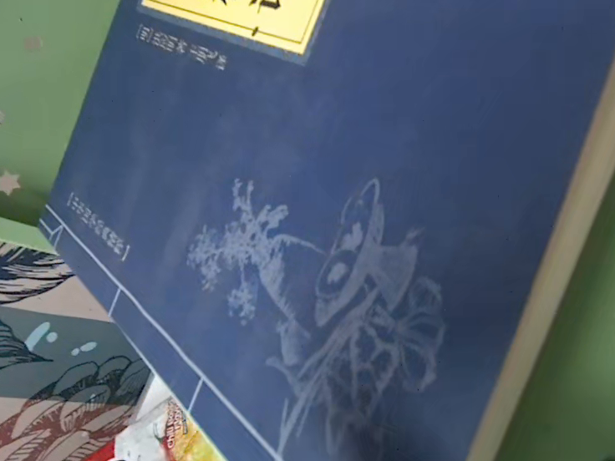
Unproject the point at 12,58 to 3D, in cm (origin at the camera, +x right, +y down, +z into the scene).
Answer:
(-10.9, -6.2, 22.6)

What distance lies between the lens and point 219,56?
0.557ft

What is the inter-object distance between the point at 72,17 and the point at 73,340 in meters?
0.490

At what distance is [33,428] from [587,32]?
2.289 feet

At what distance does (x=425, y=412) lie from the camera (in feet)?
0.333

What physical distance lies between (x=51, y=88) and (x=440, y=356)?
0.658 feet

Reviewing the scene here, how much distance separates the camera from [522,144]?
9.5 cm

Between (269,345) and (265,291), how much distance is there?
0.47 inches

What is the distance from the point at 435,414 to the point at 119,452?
55.9 centimetres

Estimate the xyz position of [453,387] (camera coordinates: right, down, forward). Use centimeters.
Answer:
(2.6, 2.5, 9.8)

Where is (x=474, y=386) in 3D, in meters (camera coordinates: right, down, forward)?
(0.029, 0.024, 0.096)

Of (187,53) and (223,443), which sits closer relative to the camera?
(223,443)

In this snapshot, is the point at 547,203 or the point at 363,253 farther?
the point at 363,253

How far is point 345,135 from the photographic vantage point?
12.8 centimetres

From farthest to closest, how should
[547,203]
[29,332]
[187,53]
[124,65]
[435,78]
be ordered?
[29,332] > [124,65] > [187,53] > [435,78] > [547,203]

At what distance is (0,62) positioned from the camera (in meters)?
0.225

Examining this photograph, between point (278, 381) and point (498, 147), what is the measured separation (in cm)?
6.8

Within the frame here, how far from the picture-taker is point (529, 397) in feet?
0.359

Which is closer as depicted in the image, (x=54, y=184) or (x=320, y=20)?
(x=320, y=20)

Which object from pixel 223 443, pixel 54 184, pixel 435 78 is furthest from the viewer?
pixel 54 184

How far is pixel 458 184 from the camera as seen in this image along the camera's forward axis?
0.104 meters

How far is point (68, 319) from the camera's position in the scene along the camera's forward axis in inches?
25.63

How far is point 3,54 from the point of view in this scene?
0.735 feet
